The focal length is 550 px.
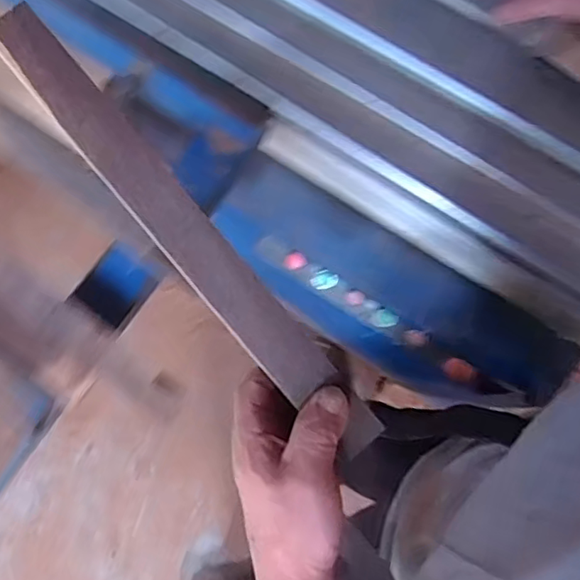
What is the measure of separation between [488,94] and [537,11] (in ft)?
0.289

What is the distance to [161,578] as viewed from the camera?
3.936 feet

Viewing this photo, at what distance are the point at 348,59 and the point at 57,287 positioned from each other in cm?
38.1

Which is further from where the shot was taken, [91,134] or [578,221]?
[578,221]

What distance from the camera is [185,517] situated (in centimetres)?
122.9

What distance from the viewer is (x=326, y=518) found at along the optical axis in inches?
12.98

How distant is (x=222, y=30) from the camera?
0.562 m

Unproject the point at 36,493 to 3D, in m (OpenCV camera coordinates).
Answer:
(-0.561, 0.443, 1.164)

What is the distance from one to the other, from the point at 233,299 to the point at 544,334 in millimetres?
470

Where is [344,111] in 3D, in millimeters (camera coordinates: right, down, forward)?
(52, -185, 567)

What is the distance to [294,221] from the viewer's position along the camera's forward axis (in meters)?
0.699

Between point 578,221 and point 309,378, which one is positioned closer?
point 309,378

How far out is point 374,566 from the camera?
46.1 centimetres

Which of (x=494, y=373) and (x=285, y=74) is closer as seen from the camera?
(x=285, y=74)

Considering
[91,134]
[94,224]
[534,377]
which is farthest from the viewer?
[534,377]

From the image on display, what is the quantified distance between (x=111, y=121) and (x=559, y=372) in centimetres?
58.6

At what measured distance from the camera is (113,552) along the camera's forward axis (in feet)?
3.897

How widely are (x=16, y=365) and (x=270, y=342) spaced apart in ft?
0.850

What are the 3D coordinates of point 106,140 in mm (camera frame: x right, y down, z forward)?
(-120, -97, 333)

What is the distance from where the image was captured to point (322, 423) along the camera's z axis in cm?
34.1

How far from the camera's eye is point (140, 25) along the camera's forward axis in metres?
0.549

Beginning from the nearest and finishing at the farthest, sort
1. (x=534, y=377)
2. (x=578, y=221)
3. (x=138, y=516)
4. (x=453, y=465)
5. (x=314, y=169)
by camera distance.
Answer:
(x=453, y=465)
(x=578, y=221)
(x=314, y=169)
(x=534, y=377)
(x=138, y=516)

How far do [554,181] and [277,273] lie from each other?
0.403m
